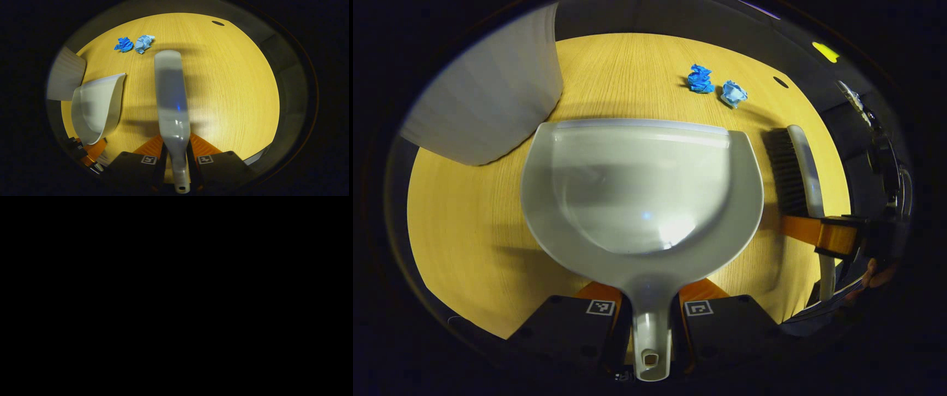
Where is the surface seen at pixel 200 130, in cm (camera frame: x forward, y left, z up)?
(17.0, -5.3, -7.3)

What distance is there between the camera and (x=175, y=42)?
19.4cm

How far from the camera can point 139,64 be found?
190mm

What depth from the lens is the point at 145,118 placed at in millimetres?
177

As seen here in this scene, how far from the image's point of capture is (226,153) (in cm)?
6.7

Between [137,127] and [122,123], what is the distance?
4.2 centimetres

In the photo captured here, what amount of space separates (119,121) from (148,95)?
10.6 centimetres

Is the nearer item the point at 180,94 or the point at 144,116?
the point at 180,94

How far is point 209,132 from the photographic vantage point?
169 millimetres

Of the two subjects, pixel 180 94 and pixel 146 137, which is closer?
pixel 180 94

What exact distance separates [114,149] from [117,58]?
0.309m

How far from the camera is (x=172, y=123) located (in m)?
0.102

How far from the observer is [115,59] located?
193 mm

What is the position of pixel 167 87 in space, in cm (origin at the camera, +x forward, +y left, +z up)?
(10.4, 1.0, 1.8)

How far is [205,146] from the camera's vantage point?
96 millimetres

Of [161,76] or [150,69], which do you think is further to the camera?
[150,69]

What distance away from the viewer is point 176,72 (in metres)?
0.105

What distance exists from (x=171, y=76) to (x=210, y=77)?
0.381 ft

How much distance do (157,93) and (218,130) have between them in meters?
0.161

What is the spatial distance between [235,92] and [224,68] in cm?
7.2

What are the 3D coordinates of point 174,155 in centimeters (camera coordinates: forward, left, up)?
(10.4, 0.1, -9.2)
